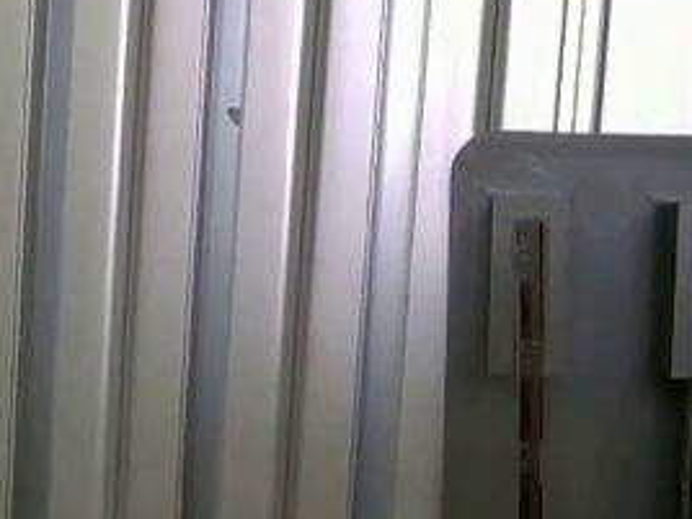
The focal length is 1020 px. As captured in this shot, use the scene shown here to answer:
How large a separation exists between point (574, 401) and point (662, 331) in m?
0.024

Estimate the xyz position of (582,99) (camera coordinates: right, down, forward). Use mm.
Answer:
(52, -35, 220)

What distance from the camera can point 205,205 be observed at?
0.233m

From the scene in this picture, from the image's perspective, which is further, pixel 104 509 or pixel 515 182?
pixel 104 509

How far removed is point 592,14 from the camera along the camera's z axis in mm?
220

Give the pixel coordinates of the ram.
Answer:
[528, 373]

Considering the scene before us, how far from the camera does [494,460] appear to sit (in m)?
0.220

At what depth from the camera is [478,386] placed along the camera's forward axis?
22.1cm

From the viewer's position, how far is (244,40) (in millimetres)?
231

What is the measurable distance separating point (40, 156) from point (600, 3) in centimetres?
12.9

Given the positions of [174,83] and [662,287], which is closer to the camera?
[662,287]

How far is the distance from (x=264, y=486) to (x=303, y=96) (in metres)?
0.088

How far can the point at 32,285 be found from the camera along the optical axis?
0.238m

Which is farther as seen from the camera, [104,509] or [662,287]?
[104,509]

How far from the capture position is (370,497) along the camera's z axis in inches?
8.99

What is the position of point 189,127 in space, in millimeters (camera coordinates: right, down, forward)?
(-34, -29, 233)

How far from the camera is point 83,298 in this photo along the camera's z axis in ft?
0.777

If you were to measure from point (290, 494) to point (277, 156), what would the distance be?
0.249ft
